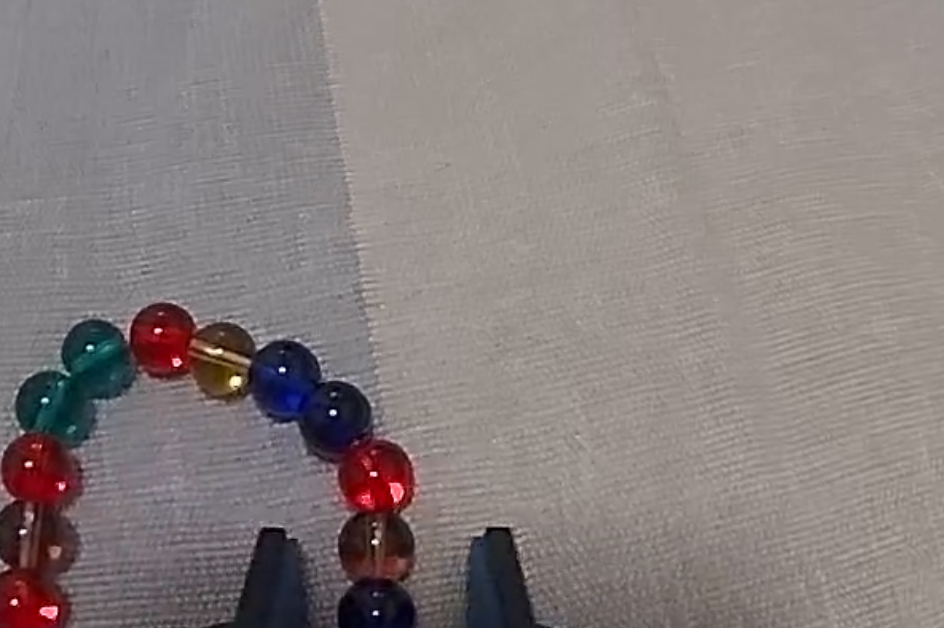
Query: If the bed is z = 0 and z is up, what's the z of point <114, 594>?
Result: Its height is 0 centimetres.
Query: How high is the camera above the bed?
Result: It's 12 centimetres up.
